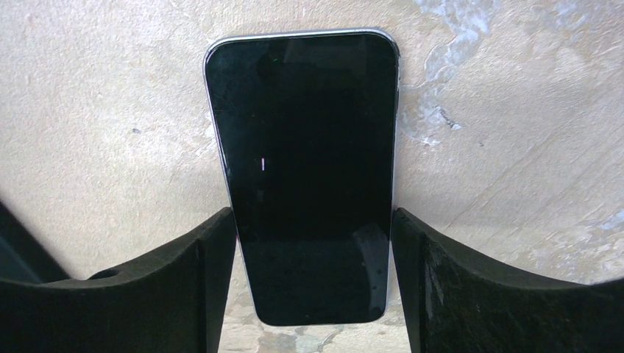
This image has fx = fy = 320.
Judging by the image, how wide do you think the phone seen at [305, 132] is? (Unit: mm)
~72 mm
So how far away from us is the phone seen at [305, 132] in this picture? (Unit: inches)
~5.0 in
